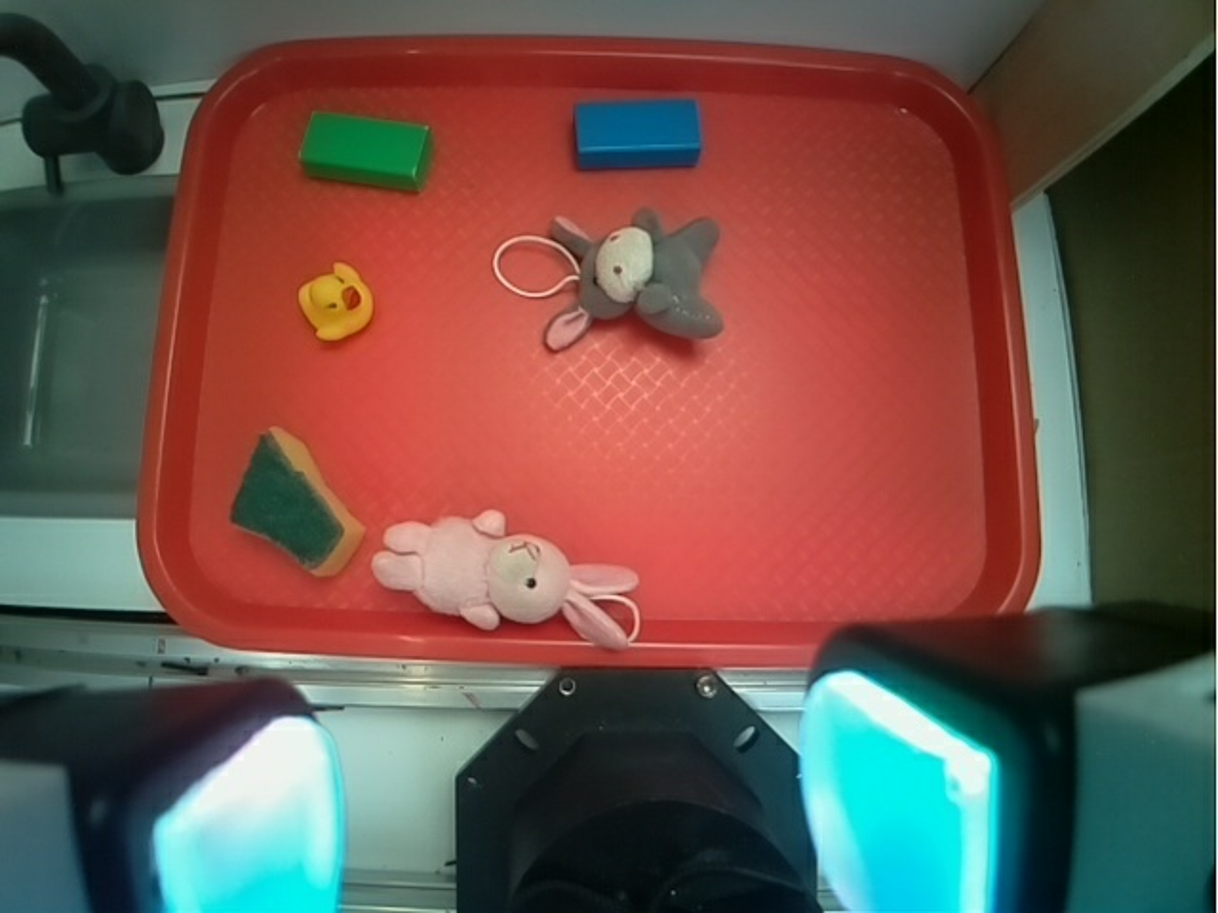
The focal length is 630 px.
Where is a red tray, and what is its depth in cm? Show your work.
Location: (950, 343)
Endpoints: (159, 343), (1025, 360)
Size in the image = sqrt((1025 - 159)^2 + (360 - 343)^2) = 866 px
True size ≈ 40.9 cm
Distance = focal length * true size / size in the image = 630 * 40.9 / 866 = 29.8 cm
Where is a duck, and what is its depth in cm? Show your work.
Location: (335, 305)
Endpoints: (319, 276), (356, 333)
Size in the image = sqrt((356 - 319)^2 + (333 - 276)^2) = 68 px
True size ≈ 3.0 cm
Distance = focal length * true size / size in the image = 630 * 3.0 / 68 = 27.8 cm
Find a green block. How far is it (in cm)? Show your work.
Location: (362, 151)
Endpoints: (360, 183), (370, 119)
Size in the image = sqrt((370 - 360)^2 + (183 - 119)^2) = 65 px
True size ≈ 3.3 cm
Distance = focal length * true size / size in the image = 630 * 3.3 / 65 = 32.0 cm
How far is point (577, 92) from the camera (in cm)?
31.8
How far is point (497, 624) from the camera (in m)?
0.28
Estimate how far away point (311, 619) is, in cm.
27.9
